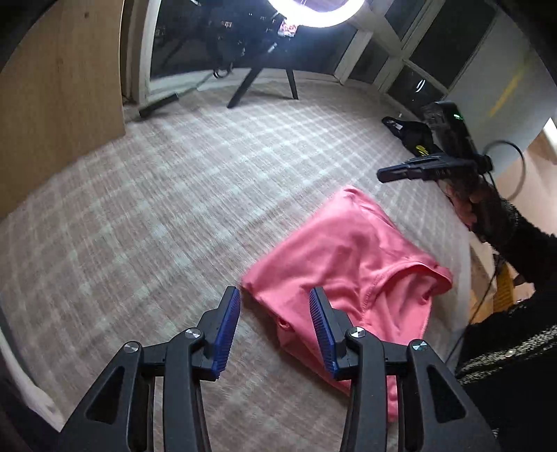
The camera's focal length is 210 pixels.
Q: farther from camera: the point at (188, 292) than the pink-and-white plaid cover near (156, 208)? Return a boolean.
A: False
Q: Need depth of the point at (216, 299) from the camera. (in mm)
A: Approx. 204 millimeters.
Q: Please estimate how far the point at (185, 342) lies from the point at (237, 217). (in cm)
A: Approx. 20.3 centimeters.
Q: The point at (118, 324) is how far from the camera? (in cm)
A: Approx. 15.3 centimeters.
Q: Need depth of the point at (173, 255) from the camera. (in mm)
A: Approx. 210 millimeters.
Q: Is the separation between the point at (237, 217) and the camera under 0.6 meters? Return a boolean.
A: True
